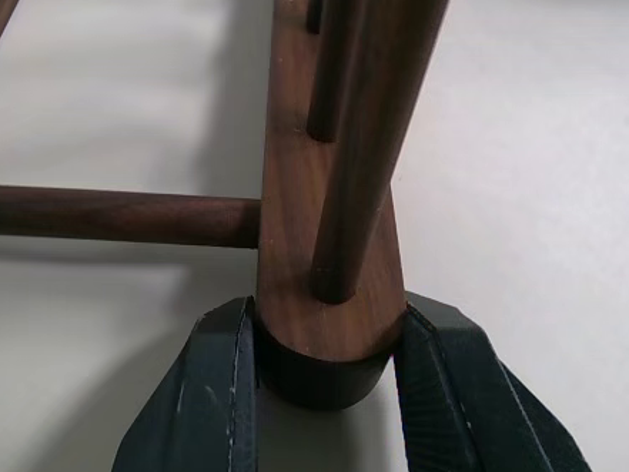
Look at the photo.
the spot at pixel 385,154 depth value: 0.067m
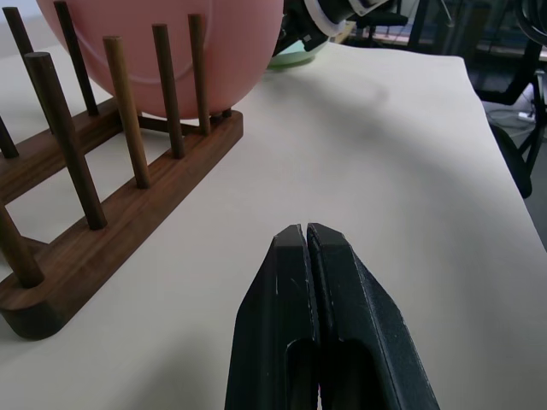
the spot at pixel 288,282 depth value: 0.069m
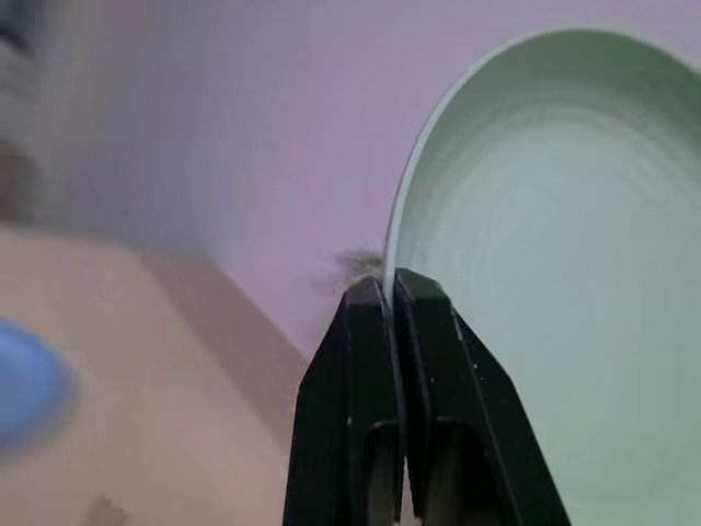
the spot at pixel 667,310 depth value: 0.140m
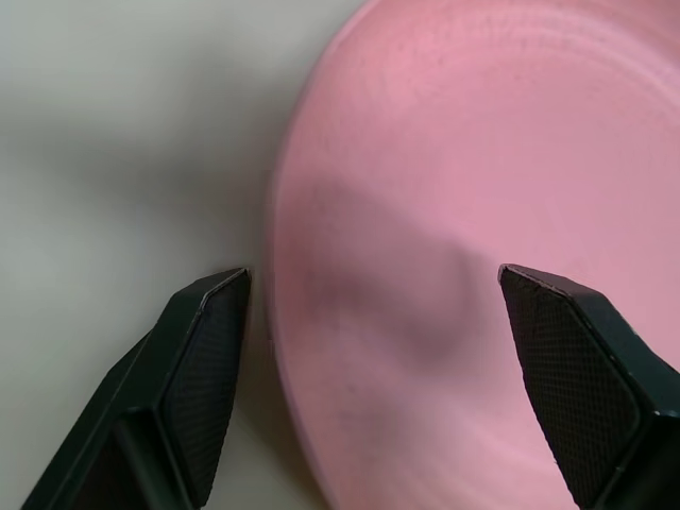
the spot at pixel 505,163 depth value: 0.129m
